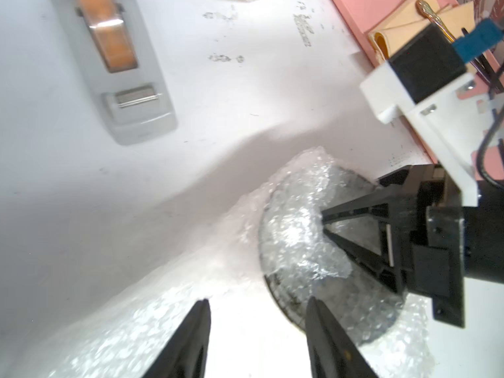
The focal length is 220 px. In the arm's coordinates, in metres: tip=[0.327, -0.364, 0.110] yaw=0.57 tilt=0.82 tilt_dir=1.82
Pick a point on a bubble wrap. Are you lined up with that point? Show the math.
Bubble wrap: pixel (104, 351)
Spot straight below the gripper: (221, 286)
Offset right in the picture ≈ -0.076 m
Offset up in the picture ≈ -0.035 m
Picture right, in the arm's axes = (cos(yaw), sin(yaw)) = (cos(0.57), sin(0.57)) = (0.842, 0.540)
Picture up, in the arm's axes = (-sin(yaw), cos(yaw)) = (-0.540, 0.842)
Move = offset right × picture right + offset up × picture up = -0.076 × (0.842, 0.540) + (-0.035) × (-0.540, 0.842) = (-0.045, -0.071) m
Target = tip + move = (0.327, -0.364) + (-0.045, -0.071) = (0.282, -0.435) m
Length of the move = √((-0.045)² + (-0.071)²) = 0.084 m
Lined up (within 0.02 m)? 0.084 ≥ 0.02, so no
